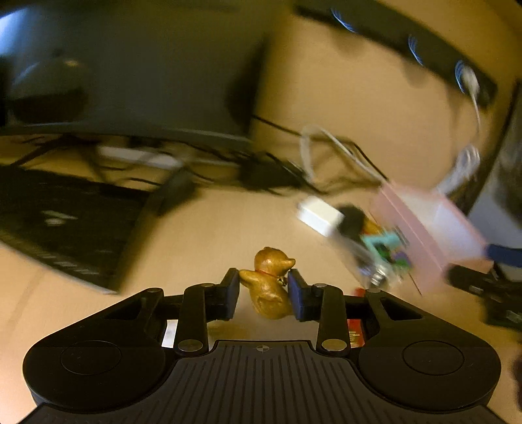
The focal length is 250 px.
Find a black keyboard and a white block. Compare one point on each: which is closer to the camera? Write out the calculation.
Black keyboard: at (65, 228), depth ≈ 19.7 cm
White block: at (321, 215), depth ≈ 34.2 cm
Depths: 19.7 < 34.2
Answer: black keyboard
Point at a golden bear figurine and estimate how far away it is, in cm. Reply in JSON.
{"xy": [272, 261], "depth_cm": 14.1}
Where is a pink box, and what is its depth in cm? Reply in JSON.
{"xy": [421, 235], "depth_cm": 29.8}
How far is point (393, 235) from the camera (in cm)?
33.0
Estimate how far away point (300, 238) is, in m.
0.325
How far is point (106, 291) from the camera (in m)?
0.187
